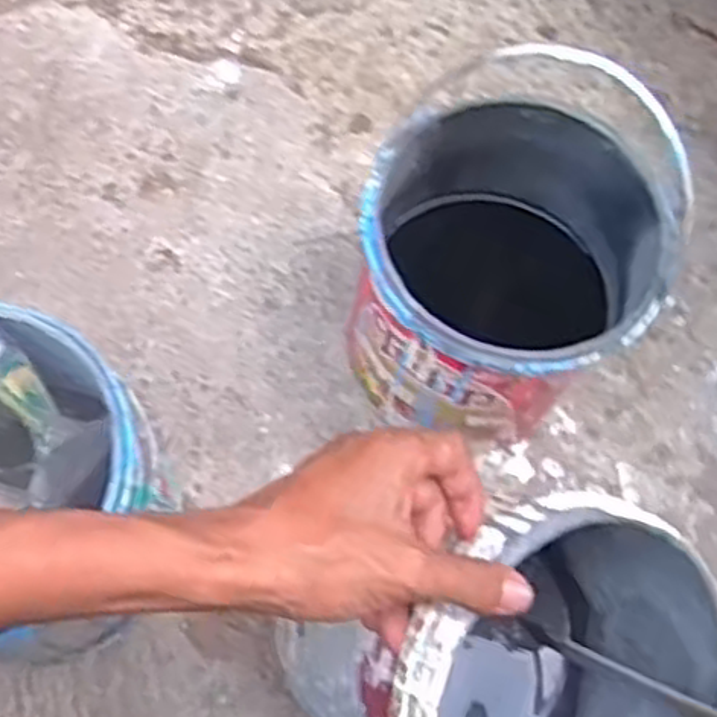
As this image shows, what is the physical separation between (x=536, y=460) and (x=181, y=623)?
10.79 inches

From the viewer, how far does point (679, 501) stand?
676mm

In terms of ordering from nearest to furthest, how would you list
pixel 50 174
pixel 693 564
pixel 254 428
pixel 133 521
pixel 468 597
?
pixel 133 521, pixel 468 597, pixel 693 564, pixel 254 428, pixel 50 174

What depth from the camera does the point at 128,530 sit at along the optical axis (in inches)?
13.79

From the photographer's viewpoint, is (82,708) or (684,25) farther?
(684,25)

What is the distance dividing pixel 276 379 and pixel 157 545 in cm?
35.2

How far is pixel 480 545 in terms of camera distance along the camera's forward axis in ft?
1.401

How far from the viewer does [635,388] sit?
0.707 metres

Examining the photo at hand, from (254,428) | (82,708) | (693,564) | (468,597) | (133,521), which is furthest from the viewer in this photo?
(254,428)

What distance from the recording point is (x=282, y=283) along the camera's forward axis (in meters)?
0.730

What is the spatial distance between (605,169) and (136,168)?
379mm

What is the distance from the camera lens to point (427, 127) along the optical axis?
22.20 inches

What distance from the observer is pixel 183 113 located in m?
0.782

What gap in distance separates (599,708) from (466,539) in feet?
0.566

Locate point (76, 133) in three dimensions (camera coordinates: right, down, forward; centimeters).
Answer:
(-22.9, -18.4, 77.2)

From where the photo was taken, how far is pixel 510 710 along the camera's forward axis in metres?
0.578

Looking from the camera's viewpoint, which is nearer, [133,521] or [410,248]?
[133,521]

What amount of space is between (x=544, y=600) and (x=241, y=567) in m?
0.284

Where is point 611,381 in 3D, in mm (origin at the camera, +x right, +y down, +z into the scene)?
(190, 17, 709)

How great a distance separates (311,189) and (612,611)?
40.3 cm

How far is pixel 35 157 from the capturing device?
76.4cm

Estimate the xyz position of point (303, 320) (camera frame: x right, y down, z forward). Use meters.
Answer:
(-0.042, -0.029, 0.720)

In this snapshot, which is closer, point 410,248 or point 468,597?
point 468,597
